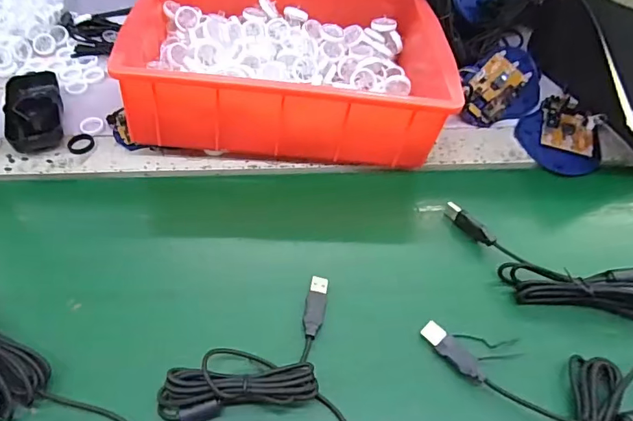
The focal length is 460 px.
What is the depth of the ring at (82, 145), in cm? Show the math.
Edges: (67, 144), (94, 144)
True size ≈ 2.8 cm
Size in the image = 94 - 67 = 27 px
Depth = focal length × true size / size in the image = 460 × 2.8 / 27 = 47.7 cm
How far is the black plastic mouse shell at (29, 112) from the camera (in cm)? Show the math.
Edges: (32, 71), (32, 153)
True size ≈ 8.3 cm
Size in the image = 153 - 71 = 82 px
Depth = focal length × true size / size in the image = 460 × 8.3 / 82 = 46.6 cm
